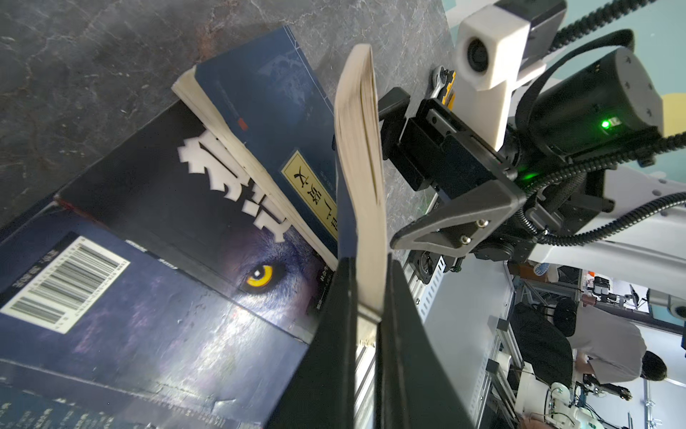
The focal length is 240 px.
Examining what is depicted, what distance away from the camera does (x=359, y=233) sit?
8.9cm

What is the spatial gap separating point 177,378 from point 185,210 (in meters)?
0.097

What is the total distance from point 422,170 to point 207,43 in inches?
8.87

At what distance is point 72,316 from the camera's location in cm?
11.8

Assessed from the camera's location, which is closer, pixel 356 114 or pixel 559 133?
pixel 356 114

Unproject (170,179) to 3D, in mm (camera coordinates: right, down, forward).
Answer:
(-114, -18, 158)

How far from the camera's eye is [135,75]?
180mm

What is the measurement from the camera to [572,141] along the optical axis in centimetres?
17.7

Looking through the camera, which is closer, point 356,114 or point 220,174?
point 356,114

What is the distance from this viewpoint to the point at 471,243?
18.9 centimetres

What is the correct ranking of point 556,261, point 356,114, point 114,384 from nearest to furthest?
point 356,114
point 114,384
point 556,261

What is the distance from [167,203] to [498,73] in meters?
0.218

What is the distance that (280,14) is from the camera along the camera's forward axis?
265 millimetres

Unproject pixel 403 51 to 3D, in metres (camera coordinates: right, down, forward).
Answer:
(0.104, -0.254, 0.413)

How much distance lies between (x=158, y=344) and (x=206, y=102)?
14.8 centimetres

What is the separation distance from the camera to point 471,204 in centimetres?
16.3

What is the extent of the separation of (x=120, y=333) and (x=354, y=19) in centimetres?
39.1

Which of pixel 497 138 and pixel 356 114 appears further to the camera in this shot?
pixel 497 138

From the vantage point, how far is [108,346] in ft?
0.413

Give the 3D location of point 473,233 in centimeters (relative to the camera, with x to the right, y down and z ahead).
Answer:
(9.8, 1.7, 17.9)

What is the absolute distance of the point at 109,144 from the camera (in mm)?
163

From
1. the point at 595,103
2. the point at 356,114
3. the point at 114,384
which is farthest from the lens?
the point at 595,103

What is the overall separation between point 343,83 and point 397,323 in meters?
0.083
